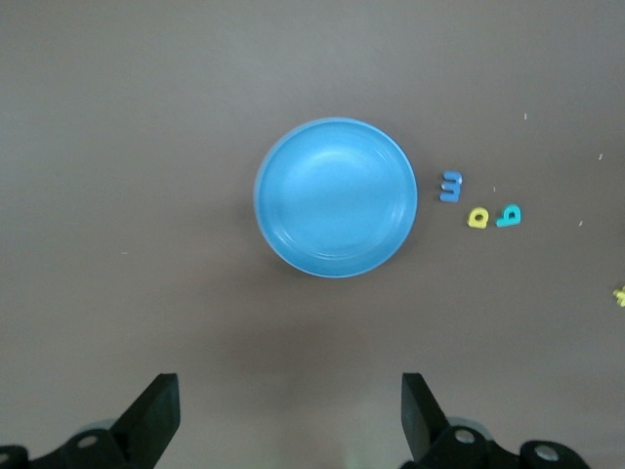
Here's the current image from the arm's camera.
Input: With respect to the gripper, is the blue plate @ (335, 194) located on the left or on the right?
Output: Right.
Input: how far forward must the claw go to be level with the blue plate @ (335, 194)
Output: ~32.3 cm.
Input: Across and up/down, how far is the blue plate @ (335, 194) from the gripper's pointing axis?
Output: 3.5 cm right and 8.9 cm up.
